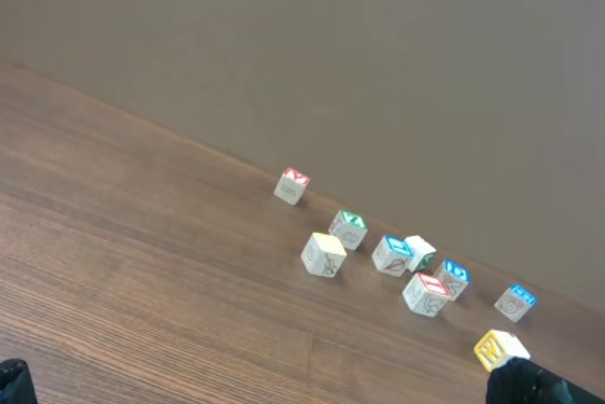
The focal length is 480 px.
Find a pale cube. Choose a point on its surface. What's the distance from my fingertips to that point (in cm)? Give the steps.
Where the fingertips would meet: at (265, 384), depth ≈ 9.5 cm
Pale cube: at (323, 252), depth ≈ 46.0 cm
Ahead = object depth − fingertip depth = 46.0 − 9.5 = 36.5 cm
Right of the fingertips ≈ 5.2 cm
Down from the fingertips ≈ 0.3 cm
Straight-line distance = √(ahead² + right² + down²) = √(36.5² + 5.2² + 0.3²) = 36.9 cm
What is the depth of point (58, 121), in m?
0.520
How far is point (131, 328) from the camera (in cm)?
32.2
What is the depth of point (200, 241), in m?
0.440
